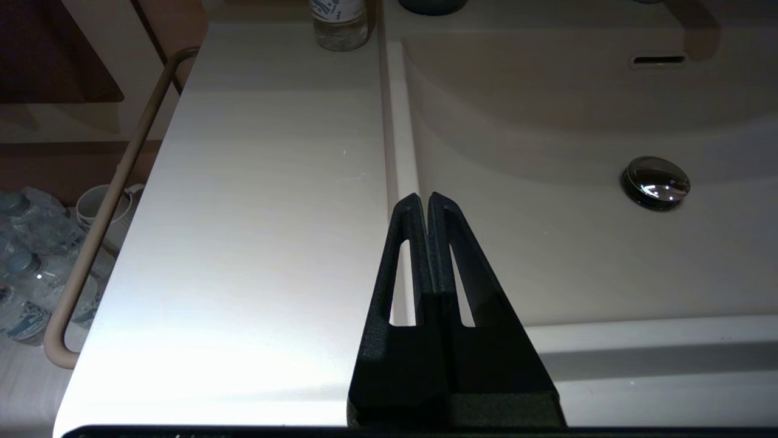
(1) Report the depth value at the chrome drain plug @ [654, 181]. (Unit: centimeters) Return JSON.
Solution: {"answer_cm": 42.9}
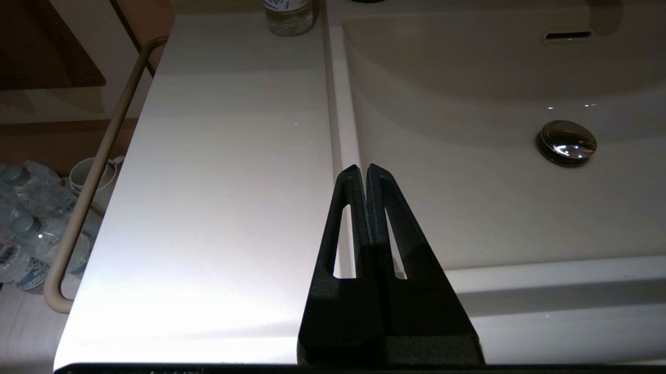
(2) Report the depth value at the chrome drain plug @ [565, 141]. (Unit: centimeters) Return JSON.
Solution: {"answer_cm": 42.2}
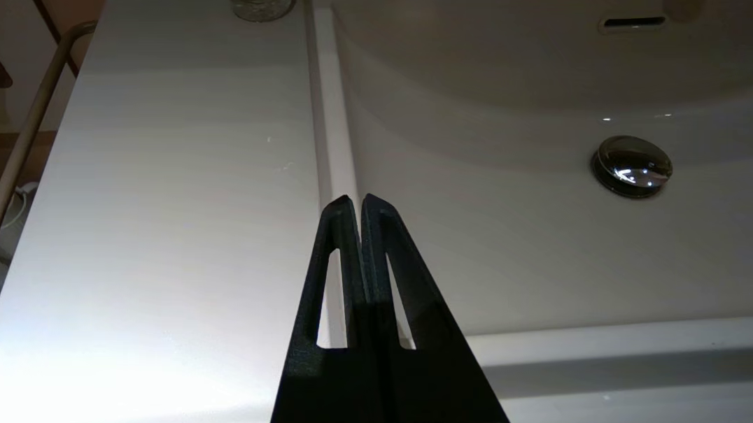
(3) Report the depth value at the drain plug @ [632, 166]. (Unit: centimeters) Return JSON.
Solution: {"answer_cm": 42.2}
